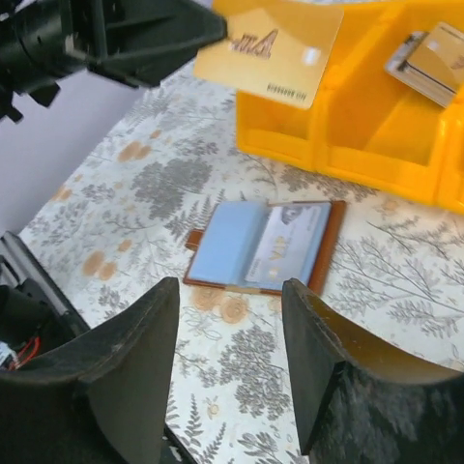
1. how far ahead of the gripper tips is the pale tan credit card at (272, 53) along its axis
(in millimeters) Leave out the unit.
152
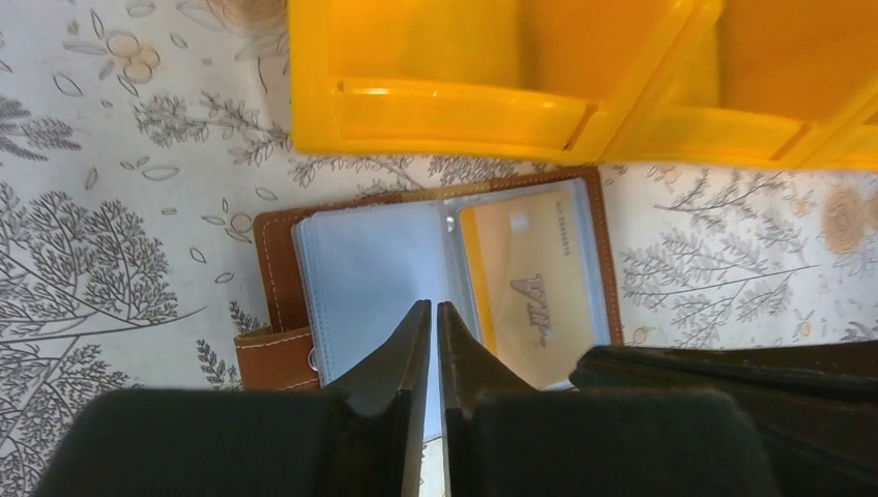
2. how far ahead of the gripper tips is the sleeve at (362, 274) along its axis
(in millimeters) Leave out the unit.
17
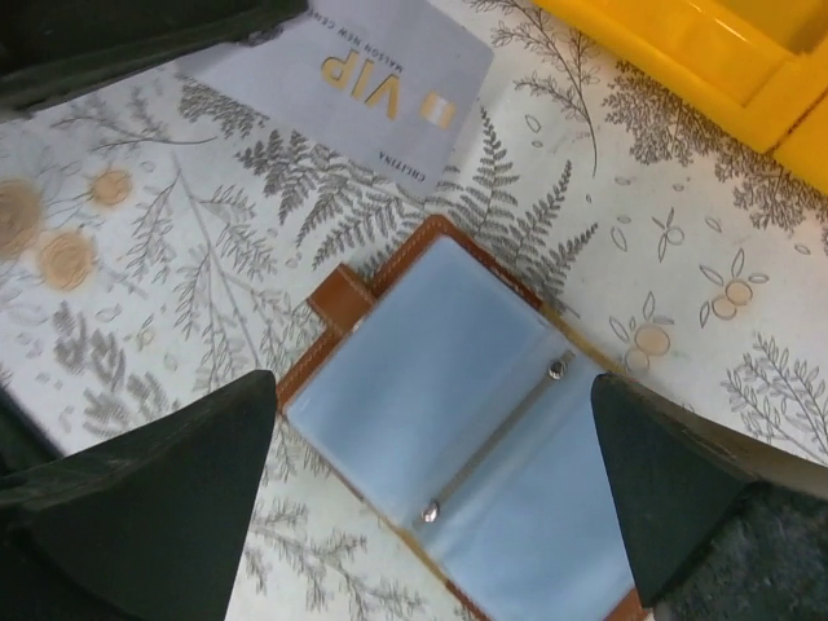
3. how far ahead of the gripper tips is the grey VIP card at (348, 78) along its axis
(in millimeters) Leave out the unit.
80
